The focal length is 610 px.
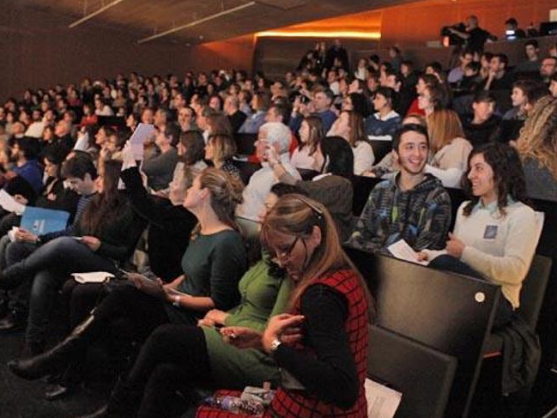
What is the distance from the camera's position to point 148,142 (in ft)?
14.9

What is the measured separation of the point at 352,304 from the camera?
1.36 meters

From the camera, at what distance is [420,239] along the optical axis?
2.31 metres

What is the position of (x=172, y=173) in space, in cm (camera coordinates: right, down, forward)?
(-71, -24, 408)

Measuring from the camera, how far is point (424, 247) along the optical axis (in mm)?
2281

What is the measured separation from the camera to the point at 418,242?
2320mm

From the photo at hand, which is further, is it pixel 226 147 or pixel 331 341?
pixel 226 147

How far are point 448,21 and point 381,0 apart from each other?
148 inches

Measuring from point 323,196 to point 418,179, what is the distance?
1.61 feet

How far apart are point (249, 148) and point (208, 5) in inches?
222

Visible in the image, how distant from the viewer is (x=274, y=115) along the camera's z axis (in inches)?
190

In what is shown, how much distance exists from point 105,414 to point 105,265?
3.21 feet

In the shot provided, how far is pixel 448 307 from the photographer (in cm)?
168

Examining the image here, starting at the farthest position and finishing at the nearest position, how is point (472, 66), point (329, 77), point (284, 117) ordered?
point (329, 77)
point (472, 66)
point (284, 117)

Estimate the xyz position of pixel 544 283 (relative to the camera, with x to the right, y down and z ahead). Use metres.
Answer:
(0.89, 0.25, 2.07)

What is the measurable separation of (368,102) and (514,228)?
13.3 ft

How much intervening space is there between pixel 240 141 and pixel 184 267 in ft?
10.3

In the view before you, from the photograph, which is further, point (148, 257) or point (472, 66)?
point (472, 66)

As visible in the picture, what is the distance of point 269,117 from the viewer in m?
4.89

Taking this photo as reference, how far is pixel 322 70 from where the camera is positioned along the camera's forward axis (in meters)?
9.58

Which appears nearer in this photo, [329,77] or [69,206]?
[69,206]

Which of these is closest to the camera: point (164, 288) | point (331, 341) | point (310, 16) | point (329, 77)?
point (331, 341)

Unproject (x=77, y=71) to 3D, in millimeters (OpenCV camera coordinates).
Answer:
(-4548, -3111, 13559)
